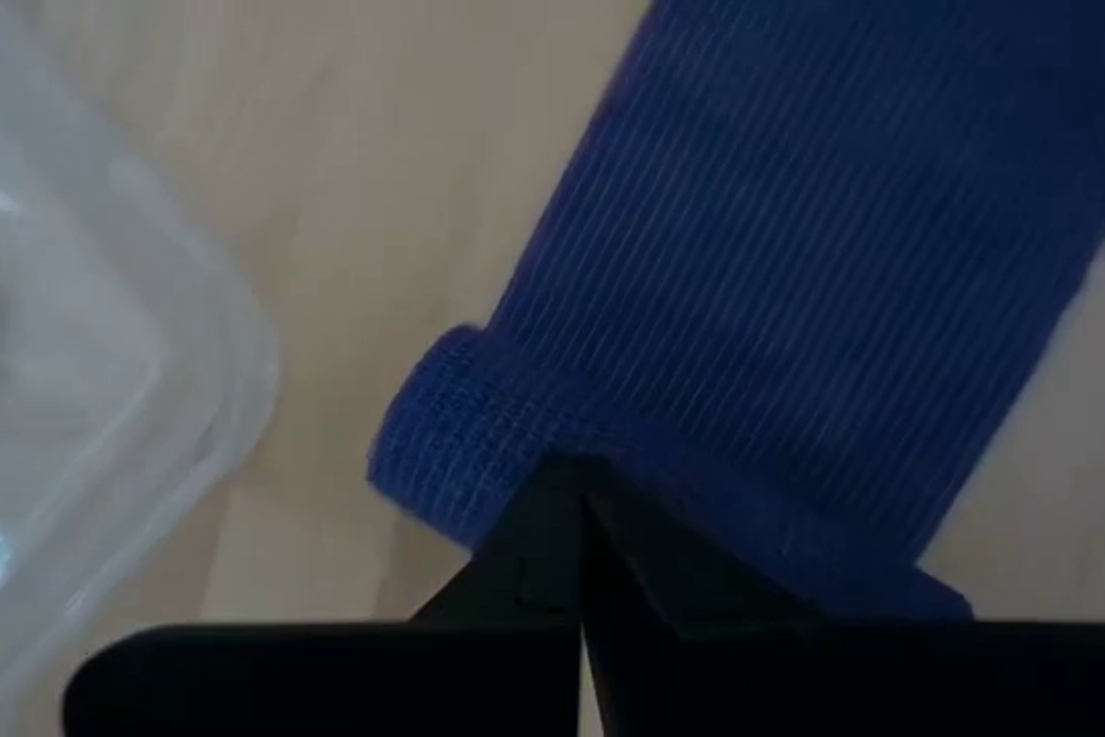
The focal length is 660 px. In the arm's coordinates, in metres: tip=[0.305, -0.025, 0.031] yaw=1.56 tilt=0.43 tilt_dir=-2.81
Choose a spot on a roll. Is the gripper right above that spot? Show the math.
Roll: pixel (453, 443)
Spot straight below the gripper: (589, 473)
Gap right in the image ≈ -0.022 m
Gap up in the image ≈ 0.008 m
Image right, in the arm's axes = (cos(yaw), sin(yaw)) = (cos(1.56), sin(1.56)) = (0.011, 1.000)
Image up, in the arm's axes = (-sin(yaw), cos(yaw)) = (-1.000, 0.011)
Move = gap right × image right + gap up × image up = -0.022 × (0.011, 1.000) + 0.008 × (-1.000, 0.011) = (-0.008, -0.022) m
Target = tip + move = (0.305, -0.025) + (-0.008, -0.022) = (0.297, -0.047) m
Length of the move = √((-0.008)² + (-0.022)²) = 0.023 m
Lined up (within 0.02 m)? 0.023 ≥ 0.02, so no
